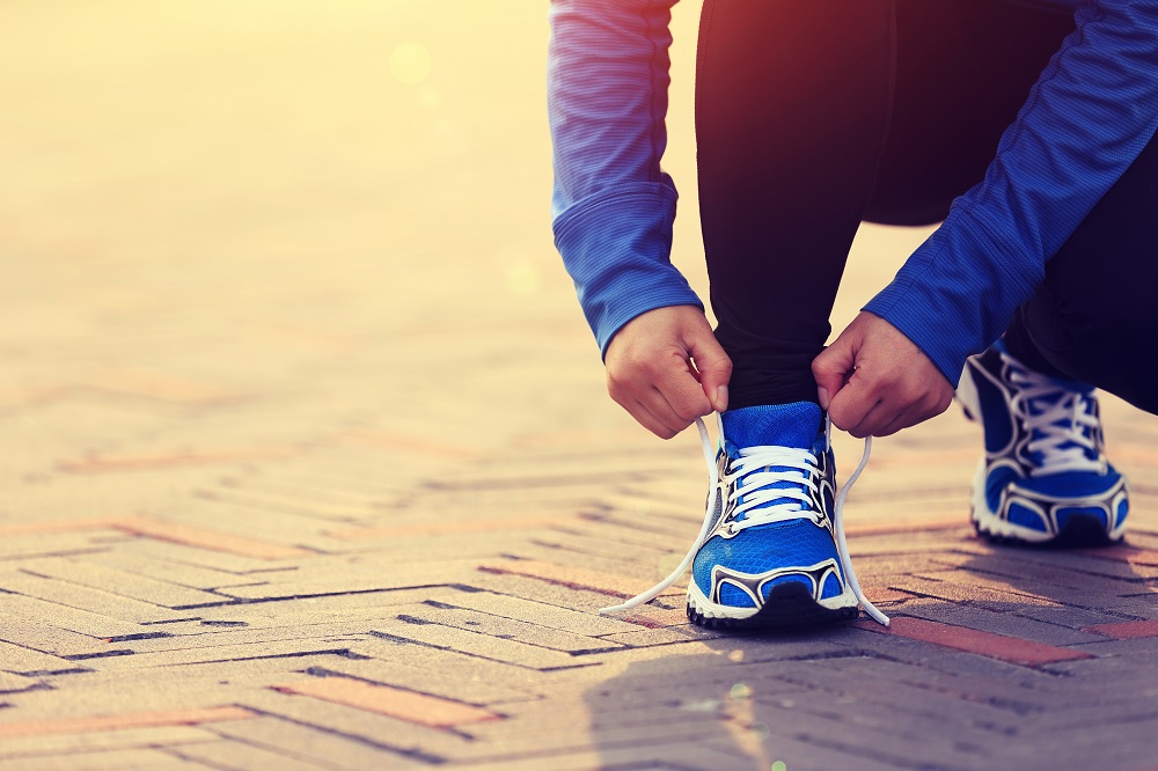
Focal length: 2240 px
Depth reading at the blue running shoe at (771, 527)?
1.42 meters
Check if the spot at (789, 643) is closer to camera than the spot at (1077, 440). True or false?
True
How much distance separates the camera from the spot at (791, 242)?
1.43 meters
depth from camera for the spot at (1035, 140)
1.41 meters
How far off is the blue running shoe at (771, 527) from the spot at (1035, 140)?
0.29 meters
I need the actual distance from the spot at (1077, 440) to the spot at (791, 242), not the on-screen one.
0.35 meters
